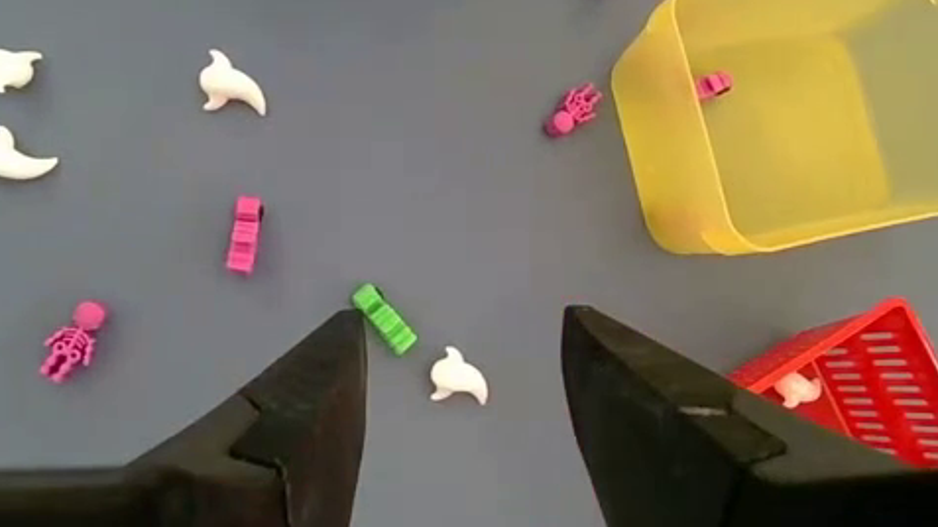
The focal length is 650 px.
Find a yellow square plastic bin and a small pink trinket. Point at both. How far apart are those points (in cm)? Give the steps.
Yellow square plastic bin: pixel (860, 138), depth ≈ 37.5 cm
Small pink trinket: pixel (73, 341), depth ≈ 25.8 cm
Offset in the image plane ≈ 41.4 cm
Depth offset = 37.5 - 25.8 = 11.7 cm
Distance = sqrt(offset in the image plane^2 + depth offset^2) = sqrt(41.4^2 + 11.7^2) = 43.0 cm
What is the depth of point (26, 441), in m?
0.258
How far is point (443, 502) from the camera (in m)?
0.290
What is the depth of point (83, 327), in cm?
26.0
